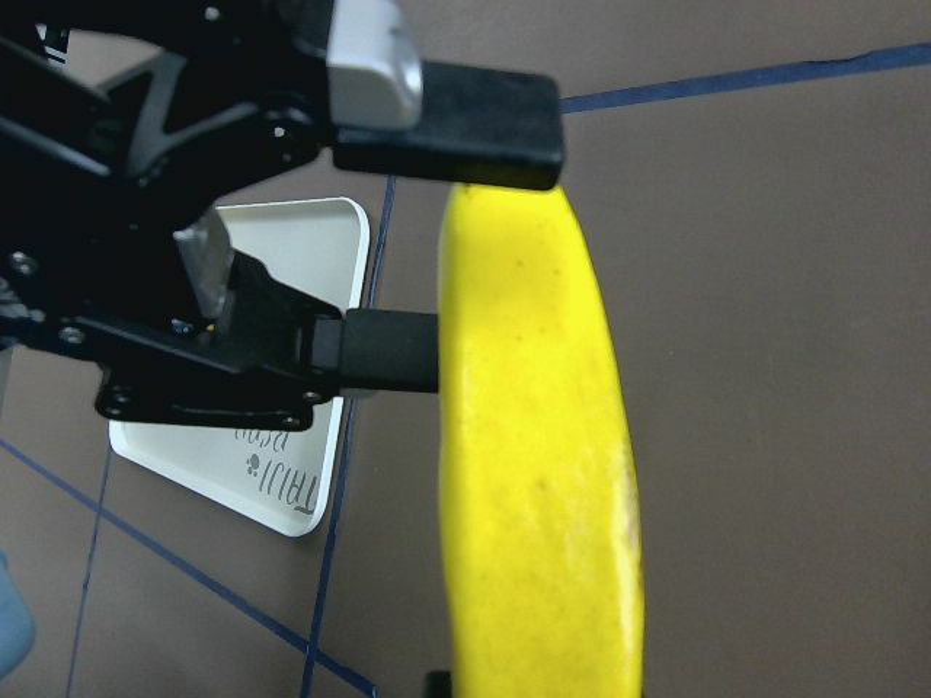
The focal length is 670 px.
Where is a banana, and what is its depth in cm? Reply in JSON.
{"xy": [538, 480], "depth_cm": 11.5}
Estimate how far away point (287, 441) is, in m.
0.552
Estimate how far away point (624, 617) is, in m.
0.108
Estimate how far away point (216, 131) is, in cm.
10.4
